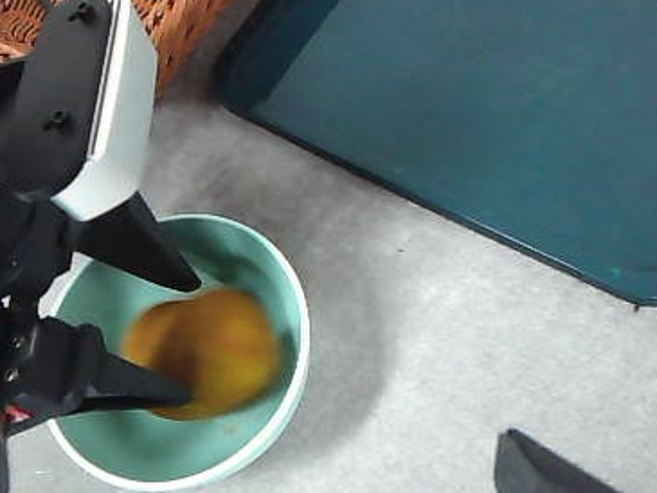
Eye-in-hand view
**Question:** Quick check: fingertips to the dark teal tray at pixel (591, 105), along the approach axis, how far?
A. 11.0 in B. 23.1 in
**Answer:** A

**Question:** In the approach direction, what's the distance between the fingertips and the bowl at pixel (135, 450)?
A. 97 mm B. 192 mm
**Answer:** B

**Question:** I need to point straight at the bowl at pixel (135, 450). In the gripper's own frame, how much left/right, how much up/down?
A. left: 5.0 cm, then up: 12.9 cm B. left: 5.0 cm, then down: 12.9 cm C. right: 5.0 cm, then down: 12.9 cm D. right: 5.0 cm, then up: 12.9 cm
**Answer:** B

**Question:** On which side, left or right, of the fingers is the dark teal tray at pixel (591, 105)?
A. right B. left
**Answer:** A

